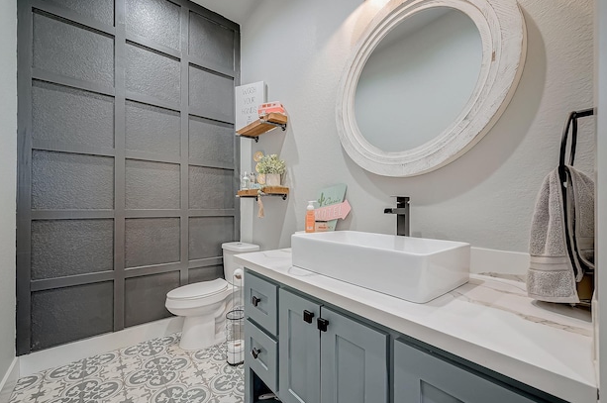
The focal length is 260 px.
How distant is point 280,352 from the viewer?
1.05m

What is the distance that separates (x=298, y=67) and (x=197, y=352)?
2227 millimetres

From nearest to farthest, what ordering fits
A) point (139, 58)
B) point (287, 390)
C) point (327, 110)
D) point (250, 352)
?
point (287, 390), point (250, 352), point (327, 110), point (139, 58)

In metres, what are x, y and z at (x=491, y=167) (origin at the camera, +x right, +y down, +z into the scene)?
(0.70, -0.12, 0.96)

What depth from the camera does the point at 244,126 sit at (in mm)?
2397

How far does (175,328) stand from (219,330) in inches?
17.4

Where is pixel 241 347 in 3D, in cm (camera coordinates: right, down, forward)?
(-45, 104, 184)

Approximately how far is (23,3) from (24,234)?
1481 mm

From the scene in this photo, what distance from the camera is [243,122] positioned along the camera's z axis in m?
2.41

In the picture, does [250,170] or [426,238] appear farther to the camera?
[250,170]

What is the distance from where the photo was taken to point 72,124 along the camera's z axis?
6.02 ft

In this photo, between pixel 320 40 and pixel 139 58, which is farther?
pixel 139 58

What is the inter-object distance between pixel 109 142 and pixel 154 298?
50.9 inches

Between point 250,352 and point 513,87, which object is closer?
point 513,87

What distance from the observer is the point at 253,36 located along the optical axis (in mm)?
2408

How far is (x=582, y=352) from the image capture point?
0.48m

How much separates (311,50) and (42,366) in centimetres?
276

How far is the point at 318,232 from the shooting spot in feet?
4.85

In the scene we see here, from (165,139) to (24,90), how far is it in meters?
0.84

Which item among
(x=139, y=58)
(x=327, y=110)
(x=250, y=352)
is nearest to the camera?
(x=250, y=352)

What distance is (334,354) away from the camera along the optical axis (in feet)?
2.68

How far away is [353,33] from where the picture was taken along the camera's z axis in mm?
1462

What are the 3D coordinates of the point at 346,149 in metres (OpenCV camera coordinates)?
(0.24, -0.29, 1.44)
